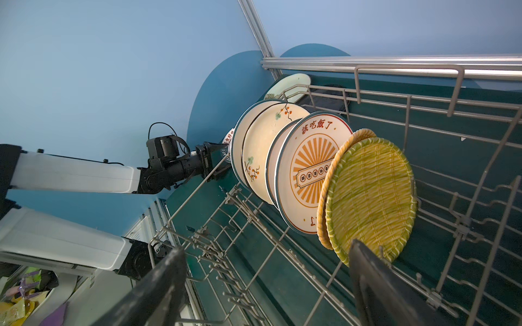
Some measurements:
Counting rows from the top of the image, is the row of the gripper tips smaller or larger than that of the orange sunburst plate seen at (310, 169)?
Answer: larger
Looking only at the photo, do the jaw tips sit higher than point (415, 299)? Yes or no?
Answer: yes
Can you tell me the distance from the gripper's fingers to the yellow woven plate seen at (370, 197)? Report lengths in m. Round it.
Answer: approx. 0.24 meters
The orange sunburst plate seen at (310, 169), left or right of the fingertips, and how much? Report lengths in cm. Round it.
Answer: 9 centimeters to the right
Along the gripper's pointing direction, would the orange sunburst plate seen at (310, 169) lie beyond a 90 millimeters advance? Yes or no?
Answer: yes
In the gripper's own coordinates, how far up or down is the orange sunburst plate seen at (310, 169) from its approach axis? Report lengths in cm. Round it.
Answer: 8 centimeters down
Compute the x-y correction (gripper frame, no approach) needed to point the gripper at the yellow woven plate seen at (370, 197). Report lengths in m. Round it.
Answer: 0.16 meters to the right and 0.10 meters down
